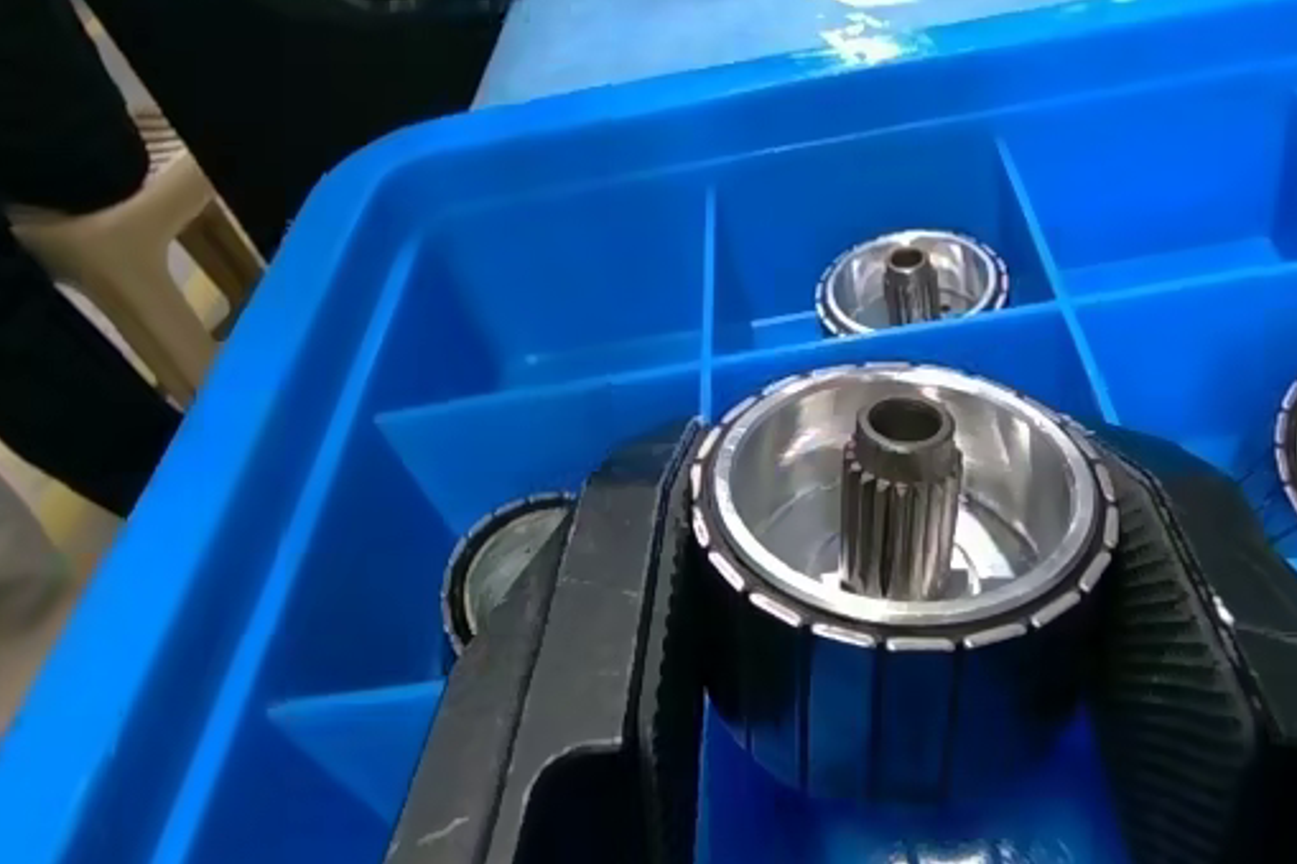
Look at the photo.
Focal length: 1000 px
The metal roller is approximately 0.03 metres in width.
